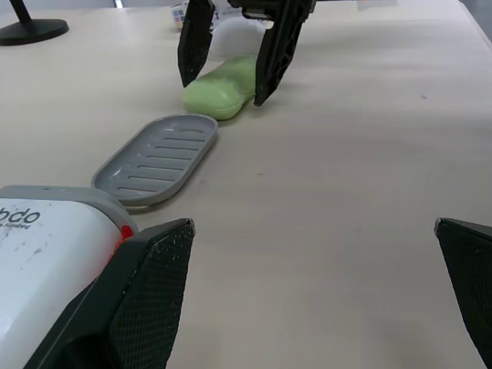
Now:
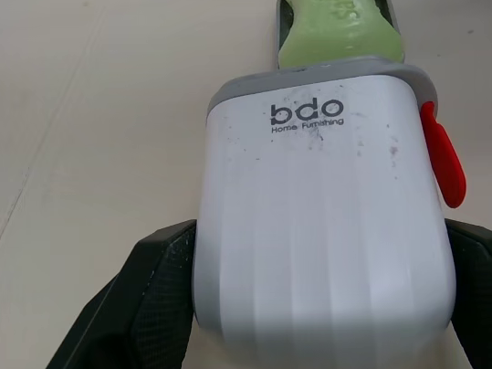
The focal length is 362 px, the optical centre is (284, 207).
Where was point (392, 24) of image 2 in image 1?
[196, 159]
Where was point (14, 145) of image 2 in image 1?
out of view
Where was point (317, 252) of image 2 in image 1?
out of view
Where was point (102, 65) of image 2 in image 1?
[27, 144]
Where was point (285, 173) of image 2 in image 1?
out of view
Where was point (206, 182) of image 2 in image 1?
out of view
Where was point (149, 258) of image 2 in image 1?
on the gripper
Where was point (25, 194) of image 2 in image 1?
out of view
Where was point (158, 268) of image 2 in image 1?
on the gripper
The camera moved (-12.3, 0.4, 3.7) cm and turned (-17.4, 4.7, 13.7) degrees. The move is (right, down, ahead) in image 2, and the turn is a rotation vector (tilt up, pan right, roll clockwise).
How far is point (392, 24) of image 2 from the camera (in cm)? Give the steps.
Match in image 1: (196, 159)
Lens distortion: small
With the camera's turn undone = (196, 159) rotated by (17.4, -4.7, -13.7) degrees = (131, 66)
Shift in x = 131 - 392 = -261 px
Pixels from centre = 131 - 284 = -153 px
Depth = (focal length · move right - pixels from centre · move ahead) / shift = (362 · (-12.3) - (-153) · 3.7) / (-261) = (-4452.6 - (-566.1)) / (-261) = -3886.5 / (-261) = 14.9 cm
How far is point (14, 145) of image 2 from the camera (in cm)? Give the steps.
Match in image 1: out of view, so can't triangulate
Depth ≈ 16.1 cm
